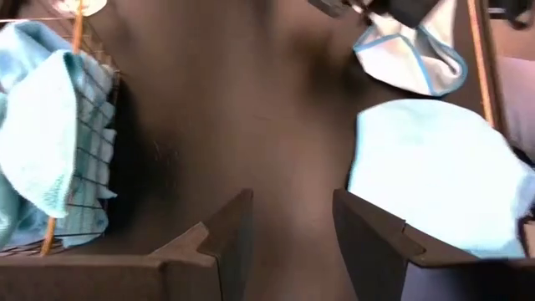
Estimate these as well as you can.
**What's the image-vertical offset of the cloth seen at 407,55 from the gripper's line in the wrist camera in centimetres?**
5.5 up

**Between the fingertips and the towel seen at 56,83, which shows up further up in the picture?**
the towel seen at 56,83

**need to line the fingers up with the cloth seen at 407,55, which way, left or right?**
right

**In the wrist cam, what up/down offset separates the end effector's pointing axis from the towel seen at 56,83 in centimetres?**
3.2 up

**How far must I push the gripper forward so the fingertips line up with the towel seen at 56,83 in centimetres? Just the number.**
15.9

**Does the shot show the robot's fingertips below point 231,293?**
no

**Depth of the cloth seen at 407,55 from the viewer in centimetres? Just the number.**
35.3

